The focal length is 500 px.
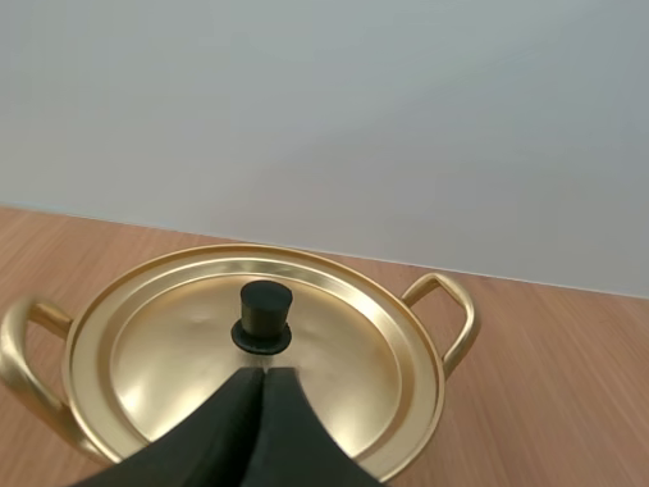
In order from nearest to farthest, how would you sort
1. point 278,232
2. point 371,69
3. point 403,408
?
1. point 403,408
2. point 371,69
3. point 278,232

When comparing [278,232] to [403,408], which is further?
[278,232]

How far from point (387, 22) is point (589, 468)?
31.0cm

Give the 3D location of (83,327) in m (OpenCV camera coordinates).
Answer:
(-0.101, 0.035, 0.207)

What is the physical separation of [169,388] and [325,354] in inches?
2.76

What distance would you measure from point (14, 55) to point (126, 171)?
0.108 metres

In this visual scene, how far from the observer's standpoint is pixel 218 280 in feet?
0.854

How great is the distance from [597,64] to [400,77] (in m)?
0.144

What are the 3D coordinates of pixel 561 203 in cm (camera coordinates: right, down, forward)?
(20.1, -3.4, 42.4)

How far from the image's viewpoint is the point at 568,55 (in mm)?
362

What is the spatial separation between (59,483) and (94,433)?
83 millimetres

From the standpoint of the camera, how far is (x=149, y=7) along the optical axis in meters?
0.339

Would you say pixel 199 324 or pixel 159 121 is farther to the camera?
pixel 159 121

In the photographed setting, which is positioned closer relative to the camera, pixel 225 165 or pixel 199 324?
pixel 199 324

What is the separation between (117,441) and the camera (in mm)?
164

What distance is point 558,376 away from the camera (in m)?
0.351

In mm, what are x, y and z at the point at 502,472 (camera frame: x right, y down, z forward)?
(98, 127, 270)

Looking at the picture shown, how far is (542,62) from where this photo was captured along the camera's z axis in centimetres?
36.4

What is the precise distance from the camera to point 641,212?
0.430 meters

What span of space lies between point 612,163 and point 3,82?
1.558 feet

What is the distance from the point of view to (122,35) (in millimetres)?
348

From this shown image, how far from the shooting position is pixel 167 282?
9.67 inches

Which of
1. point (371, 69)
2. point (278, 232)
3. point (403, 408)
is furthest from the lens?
point (278, 232)
